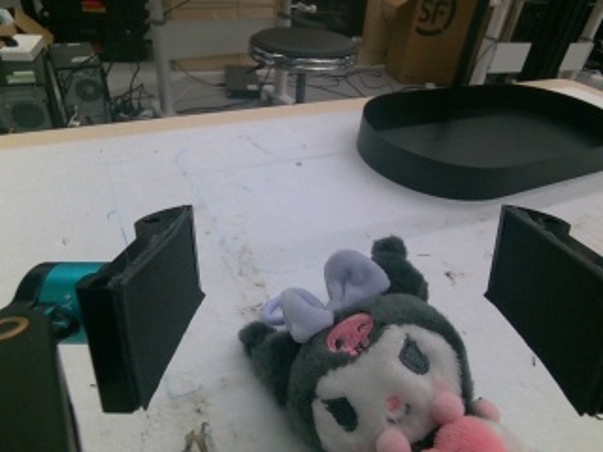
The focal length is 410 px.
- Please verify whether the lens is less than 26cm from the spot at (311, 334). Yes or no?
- Yes
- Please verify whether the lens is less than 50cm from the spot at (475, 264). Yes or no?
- Yes
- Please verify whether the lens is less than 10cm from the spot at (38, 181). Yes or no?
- No
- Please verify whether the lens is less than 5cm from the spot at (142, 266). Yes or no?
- No
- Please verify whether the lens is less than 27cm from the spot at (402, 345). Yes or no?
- Yes
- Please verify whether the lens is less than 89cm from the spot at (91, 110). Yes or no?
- No
